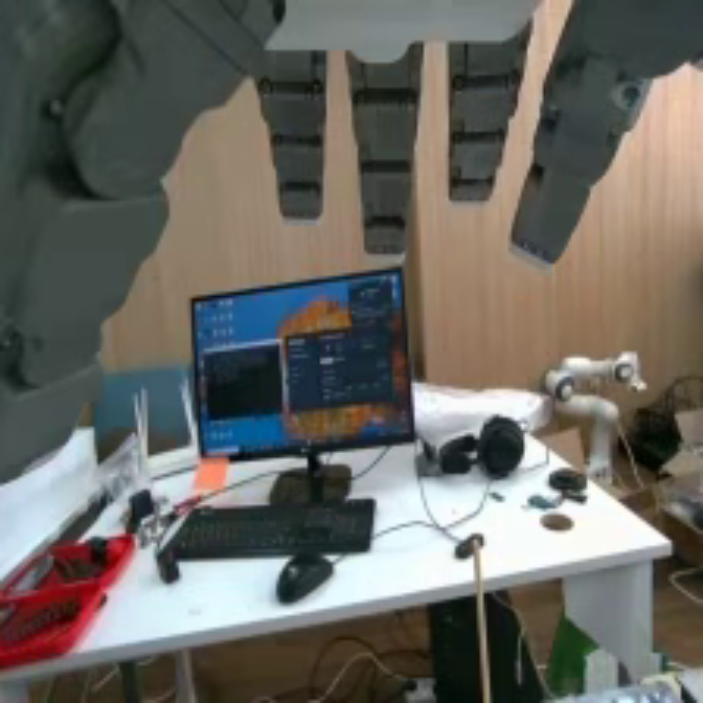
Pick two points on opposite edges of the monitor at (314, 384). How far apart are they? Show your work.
Real span ≈ 53.7 cm
Opposite edges: (196, 393), (408, 377)
Span in the image = √((408 − 196)² + (393 − 377)²) = 213 px
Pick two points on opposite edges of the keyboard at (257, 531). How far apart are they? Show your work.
Real span ≈ 43.0 cm
Opposite edges: (173, 537), (370, 525)
Span in the image = √((370 − 173)² + (537 − 525)²) = 197 px
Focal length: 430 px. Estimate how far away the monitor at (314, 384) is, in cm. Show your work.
Depth = focal length × real span / span in the image = 430 × 53.7 / 213 = 108.4 cm
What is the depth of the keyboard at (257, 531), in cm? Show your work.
Depth = focal length × real span / span in the image = 430 × 43.0 / 197 = 93.9 cm
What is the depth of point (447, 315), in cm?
257.6
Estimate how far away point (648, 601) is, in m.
0.758
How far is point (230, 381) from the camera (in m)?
1.084
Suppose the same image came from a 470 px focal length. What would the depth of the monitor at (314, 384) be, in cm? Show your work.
Depth = focal length × real span / span in the image = 470 × 53.7 / 213 = 118.5 cm
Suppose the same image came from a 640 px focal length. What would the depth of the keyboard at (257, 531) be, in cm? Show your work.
Depth = focal length × real span / span in the image = 640 × 43.0 / 197 = 139.7 cm
